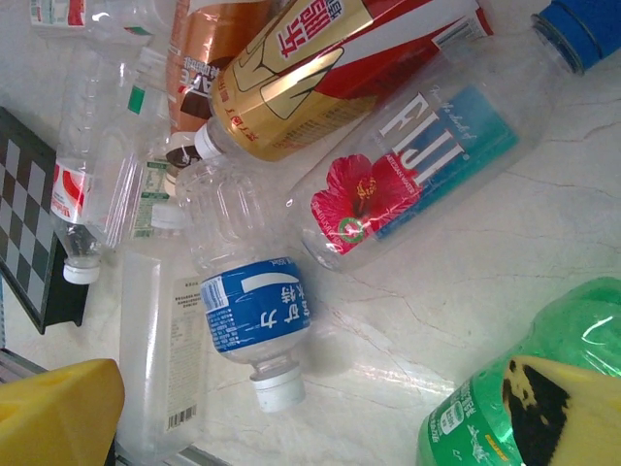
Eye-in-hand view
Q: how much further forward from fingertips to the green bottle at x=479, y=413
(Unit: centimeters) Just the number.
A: 3.7
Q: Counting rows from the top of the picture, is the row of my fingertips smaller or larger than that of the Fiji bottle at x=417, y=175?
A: larger
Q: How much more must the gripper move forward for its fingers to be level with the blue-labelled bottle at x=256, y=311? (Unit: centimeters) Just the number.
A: 10.9
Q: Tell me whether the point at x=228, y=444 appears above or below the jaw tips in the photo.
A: below
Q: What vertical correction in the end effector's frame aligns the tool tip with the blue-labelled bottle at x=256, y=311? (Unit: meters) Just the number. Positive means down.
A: 0.063
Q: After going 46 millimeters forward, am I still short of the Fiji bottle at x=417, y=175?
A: yes
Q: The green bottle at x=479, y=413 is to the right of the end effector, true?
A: yes
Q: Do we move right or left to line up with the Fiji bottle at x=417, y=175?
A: right
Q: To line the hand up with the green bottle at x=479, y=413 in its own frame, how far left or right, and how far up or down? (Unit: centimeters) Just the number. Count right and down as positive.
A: [6.8, 5.9]
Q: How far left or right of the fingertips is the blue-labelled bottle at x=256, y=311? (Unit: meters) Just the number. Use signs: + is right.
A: -0.030
